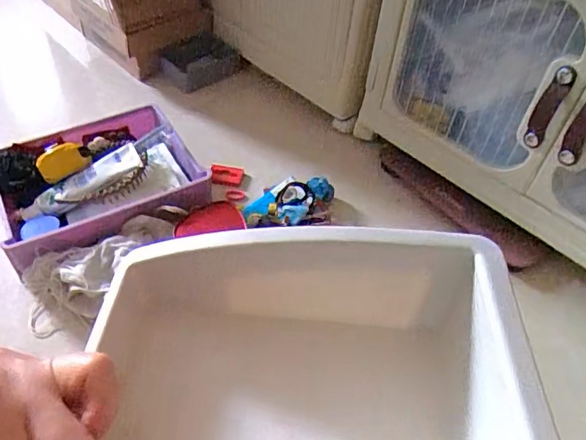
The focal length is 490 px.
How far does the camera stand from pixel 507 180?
24.53 inches

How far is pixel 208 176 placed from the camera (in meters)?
0.647

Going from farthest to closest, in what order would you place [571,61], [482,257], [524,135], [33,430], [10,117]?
[10,117] → [524,135] → [571,61] → [482,257] → [33,430]

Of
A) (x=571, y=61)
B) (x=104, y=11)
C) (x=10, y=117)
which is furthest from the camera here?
(x=10, y=117)

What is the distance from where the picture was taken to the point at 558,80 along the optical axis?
1.692 ft

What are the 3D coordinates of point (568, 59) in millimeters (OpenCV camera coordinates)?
(262, -153, 499)

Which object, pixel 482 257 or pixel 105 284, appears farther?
pixel 105 284

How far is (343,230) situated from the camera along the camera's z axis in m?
0.246

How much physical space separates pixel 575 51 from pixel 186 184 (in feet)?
1.448

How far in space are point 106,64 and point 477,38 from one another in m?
0.748

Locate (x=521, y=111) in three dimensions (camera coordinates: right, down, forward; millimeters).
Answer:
(246, -118, 562)

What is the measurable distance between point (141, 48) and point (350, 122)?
0.406 meters

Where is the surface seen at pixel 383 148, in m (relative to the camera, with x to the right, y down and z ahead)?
(0.136, -0.110, 0.769)

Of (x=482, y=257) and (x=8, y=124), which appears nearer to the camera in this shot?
(x=482, y=257)

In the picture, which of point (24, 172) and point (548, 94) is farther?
point (24, 172)

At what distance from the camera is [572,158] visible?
0.552 metres

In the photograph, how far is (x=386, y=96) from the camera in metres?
0.739

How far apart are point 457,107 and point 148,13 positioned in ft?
1.736

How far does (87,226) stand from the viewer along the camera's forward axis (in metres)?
0.583

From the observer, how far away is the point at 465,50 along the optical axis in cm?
58.7

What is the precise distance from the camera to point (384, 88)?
0.743 meters

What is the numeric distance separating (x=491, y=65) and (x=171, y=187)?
0.403m

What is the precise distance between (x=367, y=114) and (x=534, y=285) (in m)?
0.337
